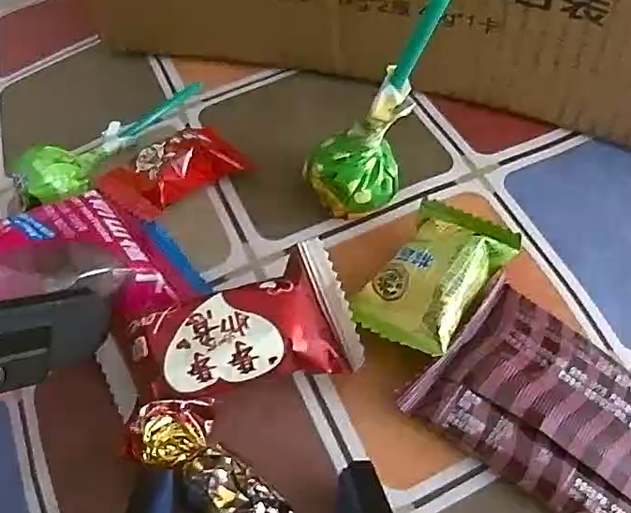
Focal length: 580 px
What's the depth of point (603,286) in this frame?

0.151m.

What's the depth of point (495,371) in this frame?

0.129m.

What's the depth of point (601,26) in this frame?

0.145m.

